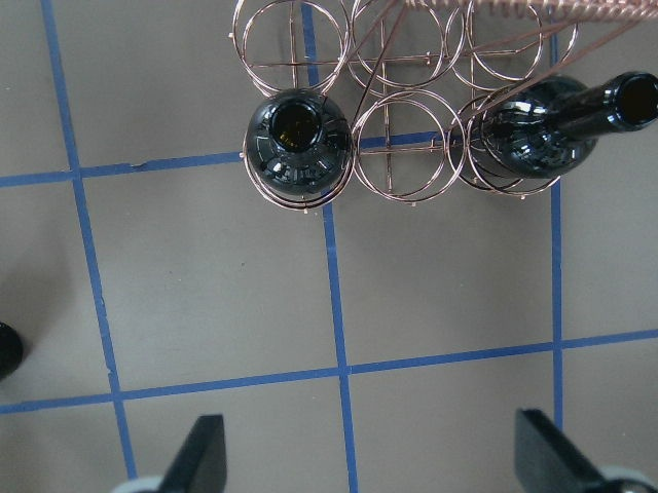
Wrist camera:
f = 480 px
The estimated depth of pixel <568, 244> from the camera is 50.7 cm.
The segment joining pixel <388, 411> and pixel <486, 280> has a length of 18.1 cm.
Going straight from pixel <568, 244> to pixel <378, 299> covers 21.0 cm.
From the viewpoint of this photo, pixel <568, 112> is 27.8 cm away.
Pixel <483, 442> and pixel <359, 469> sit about 14.6 cm from each other.
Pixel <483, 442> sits 54.2 cm from the camera.
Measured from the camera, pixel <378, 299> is 50.8 cm away.
